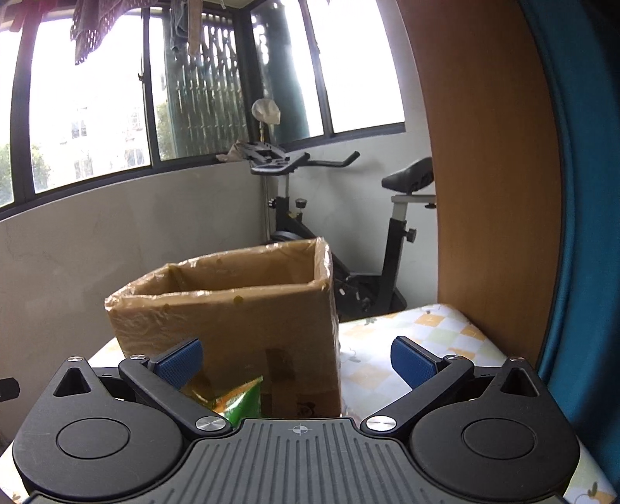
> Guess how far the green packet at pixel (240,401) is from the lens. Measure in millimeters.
251 mm
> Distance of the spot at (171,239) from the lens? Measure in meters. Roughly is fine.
1.31 m
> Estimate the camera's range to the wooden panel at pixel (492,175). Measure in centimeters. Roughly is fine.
50 cm
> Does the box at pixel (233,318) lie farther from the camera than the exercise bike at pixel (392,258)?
No
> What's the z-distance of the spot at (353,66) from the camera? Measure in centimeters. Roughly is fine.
123 cm
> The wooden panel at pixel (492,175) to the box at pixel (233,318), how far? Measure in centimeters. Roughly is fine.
59 cm
